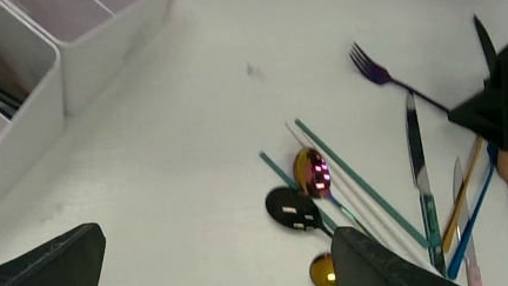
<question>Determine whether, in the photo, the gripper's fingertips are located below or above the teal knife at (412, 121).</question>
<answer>Below</answer>
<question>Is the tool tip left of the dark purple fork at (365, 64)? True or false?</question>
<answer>True</answer>
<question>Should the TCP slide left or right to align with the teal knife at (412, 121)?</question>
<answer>right</answer>
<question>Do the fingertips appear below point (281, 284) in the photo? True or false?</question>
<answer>False</answer>
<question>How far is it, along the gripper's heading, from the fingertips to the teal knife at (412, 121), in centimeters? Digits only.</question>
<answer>28</answer>
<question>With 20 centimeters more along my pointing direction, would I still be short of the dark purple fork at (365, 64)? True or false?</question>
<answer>True</answer>
